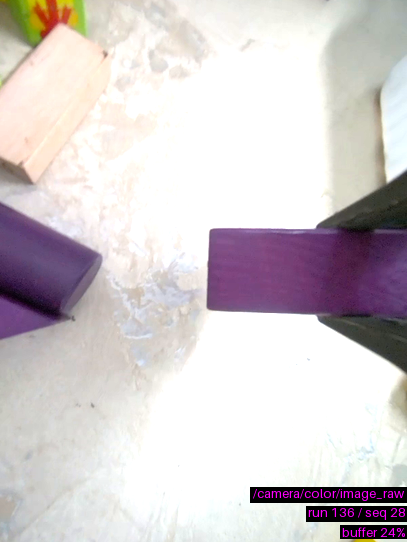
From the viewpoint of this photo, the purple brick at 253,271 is 3in away.
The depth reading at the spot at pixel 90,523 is 4in.
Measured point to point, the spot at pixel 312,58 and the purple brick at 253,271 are 8in apart.
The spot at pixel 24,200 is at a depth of 4in.
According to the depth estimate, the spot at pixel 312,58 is 7in from the camera.
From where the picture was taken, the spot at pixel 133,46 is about 5in away.
